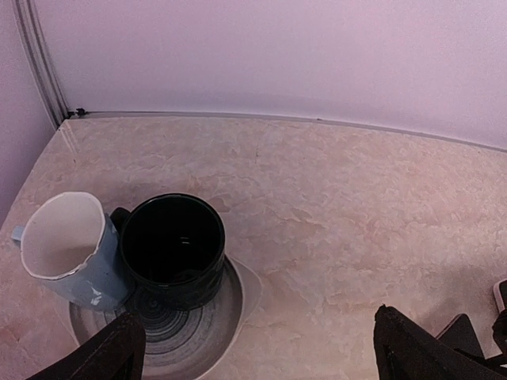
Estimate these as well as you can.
Could you tell me how far to the left or right the grey ringed plate located at [183, 341] is from the fingers?
Answer:
left: 0.07 m
Does aligning the hand with the pale blue cup located at [67, 249] involve moving right? Reply YES or NO.
Answer:
NO
I need to know whether the black mug located at [172, 248] is less than 0.1 m from the hand's fingertips. Reply YES or NO.
Answer:
NO
